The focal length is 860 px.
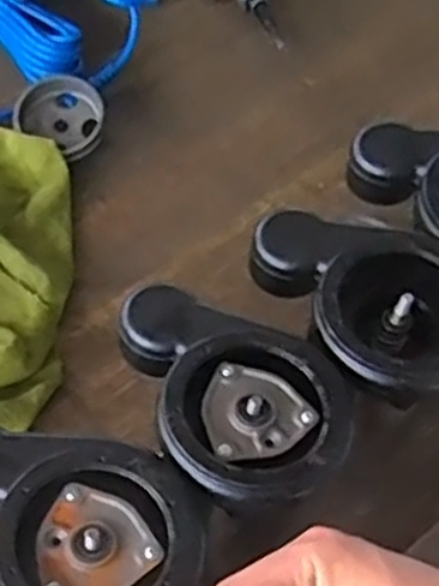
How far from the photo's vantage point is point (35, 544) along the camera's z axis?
45.4 cm

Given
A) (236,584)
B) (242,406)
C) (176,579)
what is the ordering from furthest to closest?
(242,406)
(176,579)
(236,584)

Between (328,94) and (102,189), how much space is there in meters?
0.28

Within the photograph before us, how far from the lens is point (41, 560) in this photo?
0.45 m

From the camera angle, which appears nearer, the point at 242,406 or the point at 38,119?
the point at 242,406

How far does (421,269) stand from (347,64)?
46.8 centimetres

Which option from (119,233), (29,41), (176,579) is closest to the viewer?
(176,579)

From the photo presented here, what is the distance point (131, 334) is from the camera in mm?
546

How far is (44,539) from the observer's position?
1.502ft

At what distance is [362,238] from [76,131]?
1.264 ft

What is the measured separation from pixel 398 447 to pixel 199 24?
0.56 m

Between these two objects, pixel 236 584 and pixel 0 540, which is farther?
pixel 0 540

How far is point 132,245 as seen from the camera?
33.05 inches

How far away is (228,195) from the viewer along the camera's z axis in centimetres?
89.0

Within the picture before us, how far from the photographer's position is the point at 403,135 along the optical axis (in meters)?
0.67

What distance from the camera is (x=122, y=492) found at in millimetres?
474

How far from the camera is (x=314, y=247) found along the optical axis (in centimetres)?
61.4

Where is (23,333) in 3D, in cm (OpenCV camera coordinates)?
(-17.0, 3.5, 73.8)

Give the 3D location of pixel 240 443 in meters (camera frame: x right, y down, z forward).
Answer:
(0.013, 0.090, 0.509)

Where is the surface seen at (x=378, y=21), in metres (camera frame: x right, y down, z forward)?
(0.175, -0.299, 1.066)

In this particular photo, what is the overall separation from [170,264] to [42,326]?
0.493 ft

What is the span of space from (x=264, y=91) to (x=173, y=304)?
1.599 ft

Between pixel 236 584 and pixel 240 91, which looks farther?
pixel 240 91
